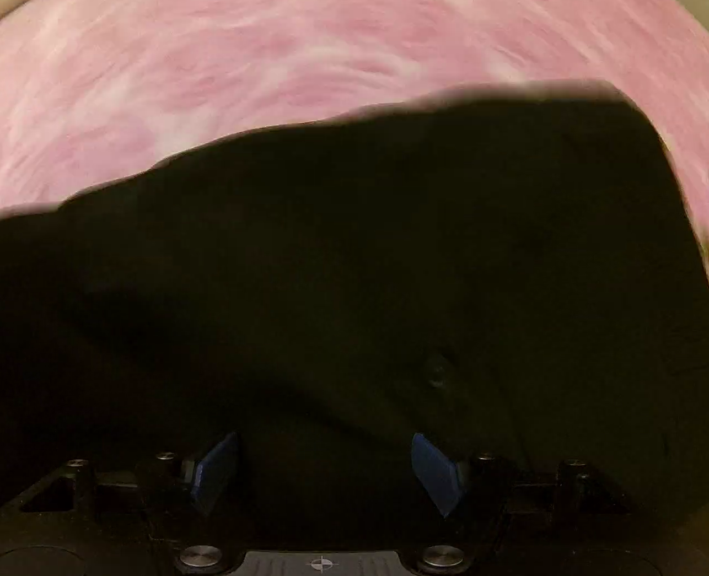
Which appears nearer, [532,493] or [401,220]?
[532,493]

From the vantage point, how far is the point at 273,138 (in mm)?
161

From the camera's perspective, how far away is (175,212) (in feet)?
0.496

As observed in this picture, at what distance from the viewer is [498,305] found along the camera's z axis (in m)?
0.152

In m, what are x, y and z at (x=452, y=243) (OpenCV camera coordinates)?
(0.038, -0.018, 0.155)

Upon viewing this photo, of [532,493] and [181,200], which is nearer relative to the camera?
[532,493]

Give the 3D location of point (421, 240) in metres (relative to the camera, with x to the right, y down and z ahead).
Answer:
(0.026, -0.019, 0.155)

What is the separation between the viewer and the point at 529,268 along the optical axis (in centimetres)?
15.5

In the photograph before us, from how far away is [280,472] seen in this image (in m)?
0.128

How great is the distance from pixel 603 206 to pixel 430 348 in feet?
0.359

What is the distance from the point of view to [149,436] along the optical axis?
12.6 centimetres

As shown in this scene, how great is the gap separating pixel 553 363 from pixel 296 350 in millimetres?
98

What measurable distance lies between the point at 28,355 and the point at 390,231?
6.00 inches

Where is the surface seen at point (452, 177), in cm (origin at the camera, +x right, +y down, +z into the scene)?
(4.2, -4.7, 16.5)

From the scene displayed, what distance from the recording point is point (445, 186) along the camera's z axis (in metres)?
0.164

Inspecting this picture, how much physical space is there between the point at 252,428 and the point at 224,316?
0.133 feet

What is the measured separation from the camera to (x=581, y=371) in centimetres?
14.4

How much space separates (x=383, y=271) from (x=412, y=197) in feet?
0.116

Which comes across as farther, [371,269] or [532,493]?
[371,269]

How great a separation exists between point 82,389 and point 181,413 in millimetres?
42

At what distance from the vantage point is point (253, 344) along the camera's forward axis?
138 millimetres
